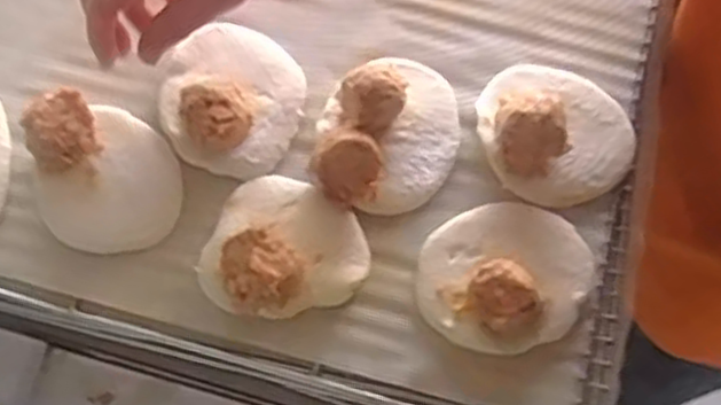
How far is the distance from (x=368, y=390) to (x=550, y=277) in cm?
12.5

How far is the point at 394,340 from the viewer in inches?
19.34

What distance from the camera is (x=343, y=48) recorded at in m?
0.549

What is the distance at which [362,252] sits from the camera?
498 mm

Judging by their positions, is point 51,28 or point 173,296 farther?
point 51,28

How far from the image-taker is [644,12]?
563mm

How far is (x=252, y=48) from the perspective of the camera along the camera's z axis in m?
0.535

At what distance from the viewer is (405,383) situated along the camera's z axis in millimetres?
487

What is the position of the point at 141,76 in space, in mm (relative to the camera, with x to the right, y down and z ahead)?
(-141, -81, 535)

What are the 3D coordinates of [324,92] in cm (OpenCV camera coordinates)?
(-2.3, -7.0, 54.0)

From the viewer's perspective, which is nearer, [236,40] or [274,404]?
[274,404]

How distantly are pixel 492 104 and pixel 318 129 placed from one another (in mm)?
109

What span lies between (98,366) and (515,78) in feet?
1.027

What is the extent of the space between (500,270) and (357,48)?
0.179m

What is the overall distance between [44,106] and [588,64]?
1.115 ft

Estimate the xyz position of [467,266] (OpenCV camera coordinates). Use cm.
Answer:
(6.3, 3.8, 49.9)

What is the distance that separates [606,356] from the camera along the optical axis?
50.1 cm

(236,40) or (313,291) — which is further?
(236,40)

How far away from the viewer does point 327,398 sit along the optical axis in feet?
1.582

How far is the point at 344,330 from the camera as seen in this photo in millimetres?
488
